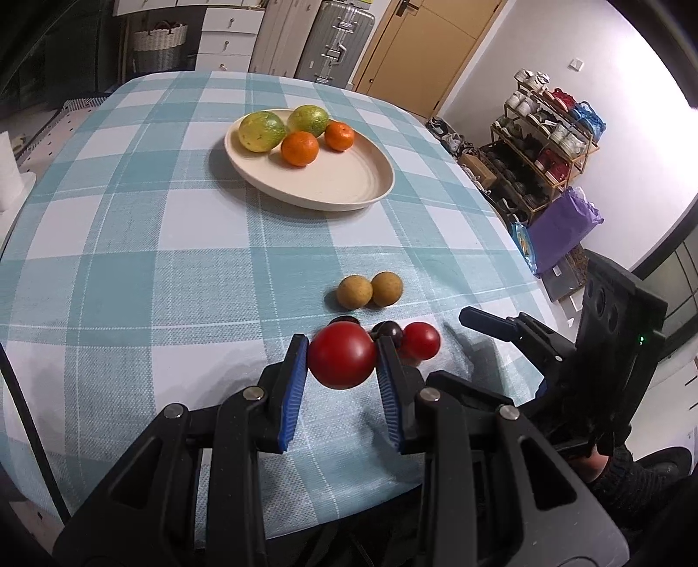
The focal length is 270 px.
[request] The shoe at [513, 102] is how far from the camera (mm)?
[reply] 1223 mm
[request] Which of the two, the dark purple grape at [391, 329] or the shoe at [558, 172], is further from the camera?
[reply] the shoe
